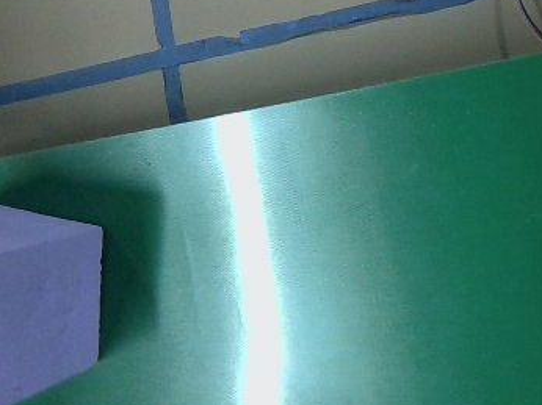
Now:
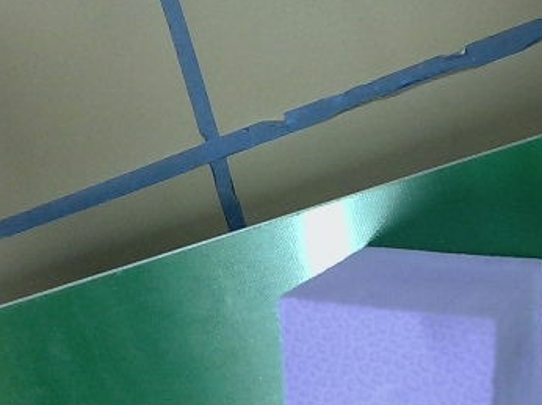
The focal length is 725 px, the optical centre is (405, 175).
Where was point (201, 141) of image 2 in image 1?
[156, 48]
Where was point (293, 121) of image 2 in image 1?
[247, 40]
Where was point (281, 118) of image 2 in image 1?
[236, 35]
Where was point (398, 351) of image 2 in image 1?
moved
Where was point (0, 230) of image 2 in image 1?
out of view
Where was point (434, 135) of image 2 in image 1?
[375, 70]
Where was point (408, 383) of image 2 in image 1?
moved
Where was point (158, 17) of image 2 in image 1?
out of view
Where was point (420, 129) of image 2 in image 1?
[363, 62]
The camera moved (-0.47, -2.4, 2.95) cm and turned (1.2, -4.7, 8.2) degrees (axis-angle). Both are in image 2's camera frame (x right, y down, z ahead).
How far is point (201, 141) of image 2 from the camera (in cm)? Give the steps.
Same point in image 1: (156, 48)
Lens distortion: small
Without the rotation = (156, 48) rotated by (-1.2, 4.7, -8.2) degrees = (207, 98)
Parallax in y = 98 - 141 = -43 px
Pixels from centre = 98 - 175 = -77 px
Depth = (focal length * move down - pixels from centre * move ahead) / parallax = (725 * (-2.4) - (-77) * 2.95) / (-43) = (-1740 - (-227.15)) / (-43) = -1512.85 / (-43) = 35.2 cm
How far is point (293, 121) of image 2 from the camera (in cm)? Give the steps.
Same point in image 1: (247, 40)
Lens distortion: small
Without the rotation = (247, 40) rotated by (-1.2, 4.7, -8.2) degrees = (292, 77)
Parallax in y = 77 - 121 = -44 px
Pixels from centre = 77 - 175 = -98 px
Depth = (focal length * move down - pixels from centre * move ahead) / parallax = (725 * (-2.4) - (-98) * 2.95) / (-44) = (-1740 - (-289.1)) / (-44) = -1450.9 / (-44) = 33.0 cm
